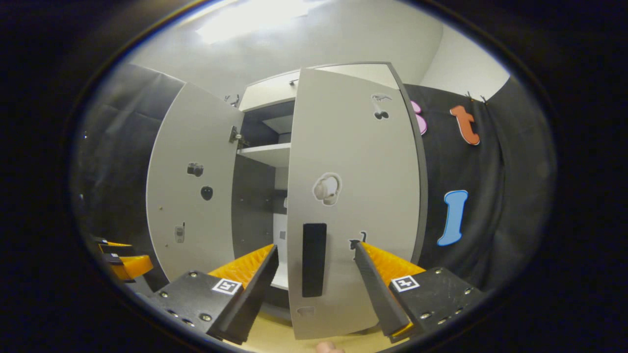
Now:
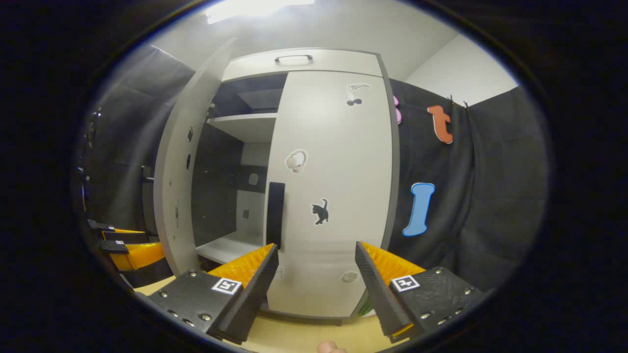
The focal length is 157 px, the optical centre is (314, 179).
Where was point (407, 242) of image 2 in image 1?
[442, 252]
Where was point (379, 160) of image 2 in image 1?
[410, 181]
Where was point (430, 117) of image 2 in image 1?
[453, 119]
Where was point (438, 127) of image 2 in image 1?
[463, 129]
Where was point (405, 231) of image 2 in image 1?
[440, 241]
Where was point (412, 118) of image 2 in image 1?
[436, 124]
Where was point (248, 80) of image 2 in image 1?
[269, 108]
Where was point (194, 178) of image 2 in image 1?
[231, 207]
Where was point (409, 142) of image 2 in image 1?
[437, 150]
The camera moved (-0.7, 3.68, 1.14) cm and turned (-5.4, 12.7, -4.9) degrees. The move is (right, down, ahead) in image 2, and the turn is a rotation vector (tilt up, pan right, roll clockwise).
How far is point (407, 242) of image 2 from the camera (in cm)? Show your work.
Same point in image 1: (442, 252)
Lens distortion: too large to triangulate
Depth by eye ≈ 69.1 cm
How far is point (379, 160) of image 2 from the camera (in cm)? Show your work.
Same point in image 1: (410, 181)
Lens distortion: too large to triangulate
Depth by eye ≈ 31.3 cm
